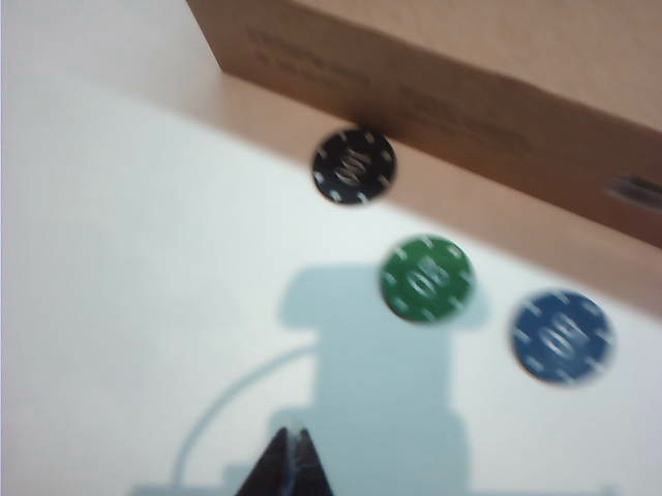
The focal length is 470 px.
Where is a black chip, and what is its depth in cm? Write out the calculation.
Position in the image: (355, 159)
Opposite edges: (313, 166), (394, 166)
Size in pixels = 394 - 313 = 81 px
Physical size ≈ 3.6 cm
Depth = focal length · physical size / size in pixels = 470 · 3.6 / 81 = 20.9 cm
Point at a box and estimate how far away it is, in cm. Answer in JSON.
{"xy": [536, 95], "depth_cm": 14.4}
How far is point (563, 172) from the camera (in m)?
0.175
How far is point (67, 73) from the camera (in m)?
0.238
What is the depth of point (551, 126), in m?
0.154
